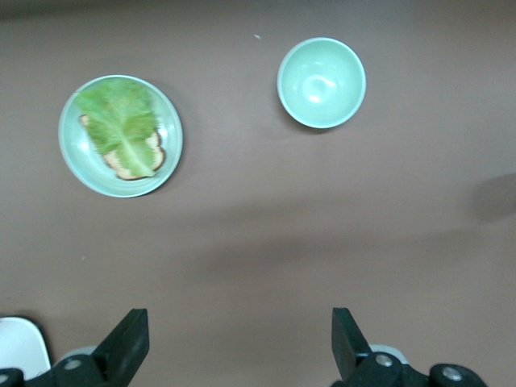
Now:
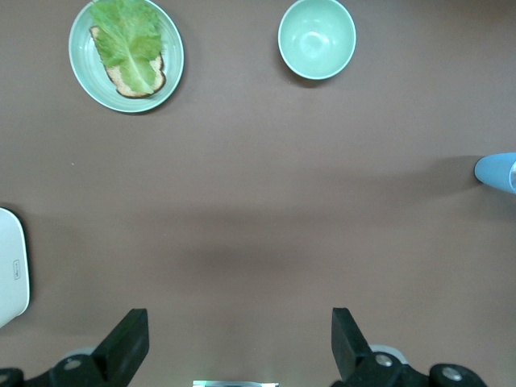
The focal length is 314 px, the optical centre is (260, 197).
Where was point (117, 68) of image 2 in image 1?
[113, 153]
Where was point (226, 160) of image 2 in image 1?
[244, 226]
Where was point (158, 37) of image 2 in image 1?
[150, 113]
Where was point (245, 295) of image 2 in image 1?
[288, 367]
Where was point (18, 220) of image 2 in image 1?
[35, 326]
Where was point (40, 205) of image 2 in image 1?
[56, 306]
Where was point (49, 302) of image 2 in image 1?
out of view
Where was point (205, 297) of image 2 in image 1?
[246, 375]
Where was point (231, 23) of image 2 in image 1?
[225, 83]
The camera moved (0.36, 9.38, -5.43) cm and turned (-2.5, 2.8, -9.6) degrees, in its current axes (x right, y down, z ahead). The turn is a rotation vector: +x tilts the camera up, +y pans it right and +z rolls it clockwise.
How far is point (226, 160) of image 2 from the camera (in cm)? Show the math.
In image 1: (244, 226)
Lens distortion: small
With the camera's turn undone = (244, 226) rotated by (2.5, -2.8, 9.6) degrees = (225, 208)
Parallax in y = 208 − 160 = 48 px
Pixels from centre = 208 − 197 = 11 px
Depth = (focal length × move down − pixels from centre × move ahead) / parallax = (314 × 9.38 − 11 × (-5.43)) / 48 = (2945.32 − (-59.73)) / 48 = 3005.05 / 48 = 62.6 cm
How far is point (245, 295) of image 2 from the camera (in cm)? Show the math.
In image 1: (288, 367)
Lens distortion: small
With the camera's turn undone = (288, 367) rotated by (2.5, -2.8, 9.6) degrees = (245, 351)
Parallax in y = 351 − 295 = 56 px
Pixels from centre = 351 − 197 = 154 px
Depth = (focal length × move down − pixels from centre × move ahead) / parallax = (314 × 9.38 − 154 × (-5.43)) / 56 = (2945.32 − (-836.22)) / 56 = 3781.54 / 56 = 67.5 cm
